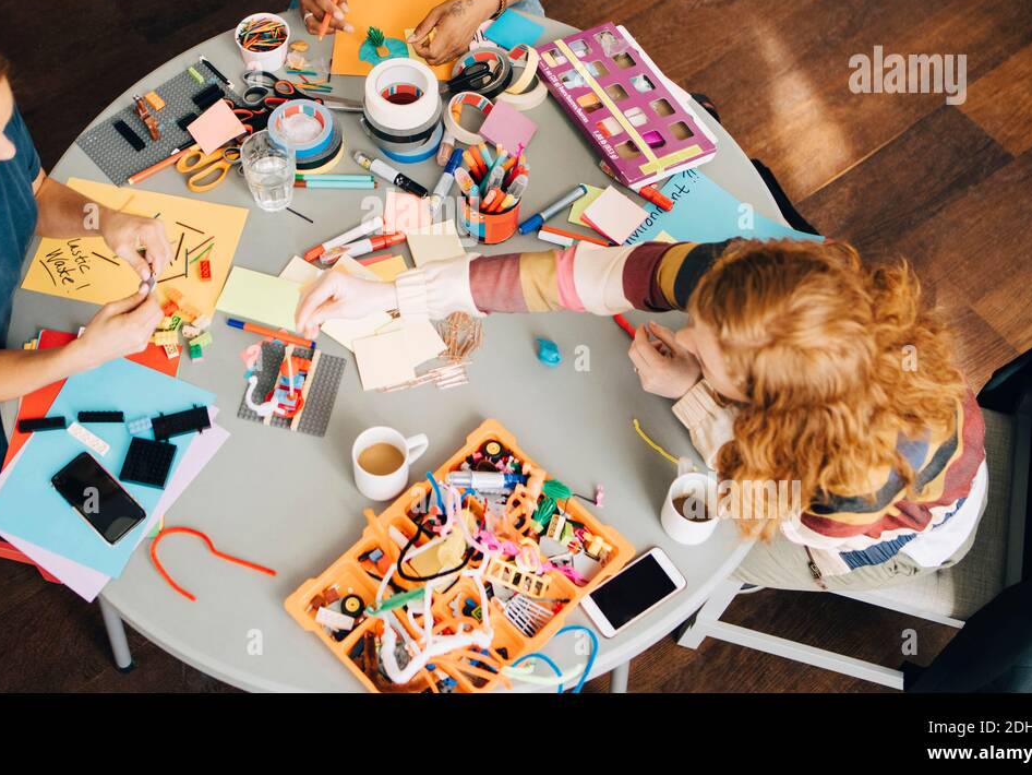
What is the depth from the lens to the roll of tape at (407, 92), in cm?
166.3
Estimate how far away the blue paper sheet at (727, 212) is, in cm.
167.6
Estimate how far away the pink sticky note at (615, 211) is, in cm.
166.4
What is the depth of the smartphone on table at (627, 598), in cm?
136.9
